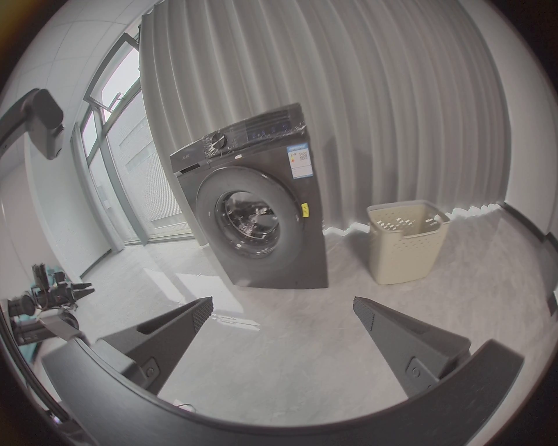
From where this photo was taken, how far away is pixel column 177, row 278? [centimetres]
113.3

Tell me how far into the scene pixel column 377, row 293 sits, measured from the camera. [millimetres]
629

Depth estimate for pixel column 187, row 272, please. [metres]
1.174

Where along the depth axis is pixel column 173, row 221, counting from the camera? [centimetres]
180.6

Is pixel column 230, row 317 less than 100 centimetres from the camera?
yes

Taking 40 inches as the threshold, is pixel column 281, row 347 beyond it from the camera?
no

